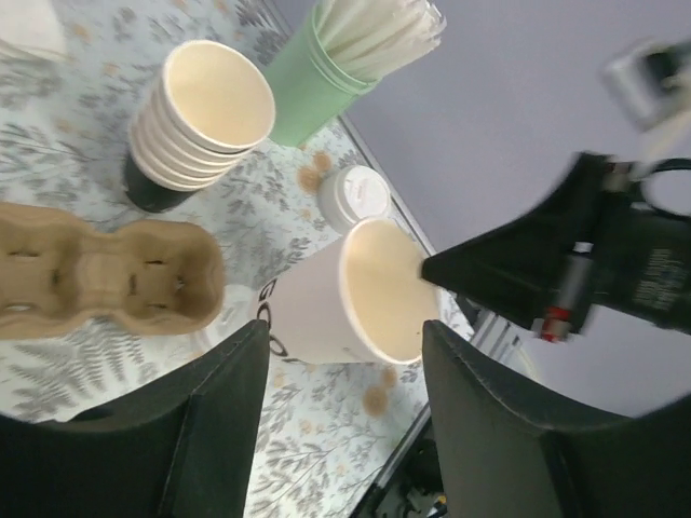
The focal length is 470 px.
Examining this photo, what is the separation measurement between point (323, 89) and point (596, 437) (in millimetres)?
520

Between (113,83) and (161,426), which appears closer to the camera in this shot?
(161,426)

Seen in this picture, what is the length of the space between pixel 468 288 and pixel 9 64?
1.566 feet

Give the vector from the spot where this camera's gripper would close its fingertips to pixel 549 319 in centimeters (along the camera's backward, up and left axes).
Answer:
(-9.9, -1.3, -10.9)

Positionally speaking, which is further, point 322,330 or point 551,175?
point 551,175

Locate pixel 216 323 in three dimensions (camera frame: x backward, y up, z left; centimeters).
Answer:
(-49.2, -6.8, 13.6)

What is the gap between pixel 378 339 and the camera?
0.29 meters

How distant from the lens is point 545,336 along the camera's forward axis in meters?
0.25

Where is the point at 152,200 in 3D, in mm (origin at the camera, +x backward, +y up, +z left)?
(-448, 56, 185)

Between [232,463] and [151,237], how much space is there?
14.56 inches

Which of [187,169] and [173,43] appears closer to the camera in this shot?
[187,169]

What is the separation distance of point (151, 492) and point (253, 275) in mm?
488

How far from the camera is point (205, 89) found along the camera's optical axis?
37.4cm

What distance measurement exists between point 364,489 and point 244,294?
275mm

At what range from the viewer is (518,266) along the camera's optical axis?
0.890ft

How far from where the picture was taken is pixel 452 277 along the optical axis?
0.966 feet

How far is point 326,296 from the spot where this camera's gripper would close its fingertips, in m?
0.11

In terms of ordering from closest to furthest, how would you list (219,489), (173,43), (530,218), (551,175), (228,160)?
(219,489) < (530,218) < (228,160) < (173,43) < (551,175)

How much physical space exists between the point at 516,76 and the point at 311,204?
31.3 cm

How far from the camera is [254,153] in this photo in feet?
1.94

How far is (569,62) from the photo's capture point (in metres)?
0.55

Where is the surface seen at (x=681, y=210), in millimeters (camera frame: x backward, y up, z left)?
(-559, 59, -414)

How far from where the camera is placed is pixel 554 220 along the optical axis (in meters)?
0.25

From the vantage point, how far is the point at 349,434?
560 millimetres

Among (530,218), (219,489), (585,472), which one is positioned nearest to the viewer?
(585,472)

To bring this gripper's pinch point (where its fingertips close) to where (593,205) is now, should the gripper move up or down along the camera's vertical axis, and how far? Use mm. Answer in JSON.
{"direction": "up", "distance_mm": 48}

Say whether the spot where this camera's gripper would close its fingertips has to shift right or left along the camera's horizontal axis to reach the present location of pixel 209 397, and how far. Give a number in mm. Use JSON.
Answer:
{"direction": "left", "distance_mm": 26}
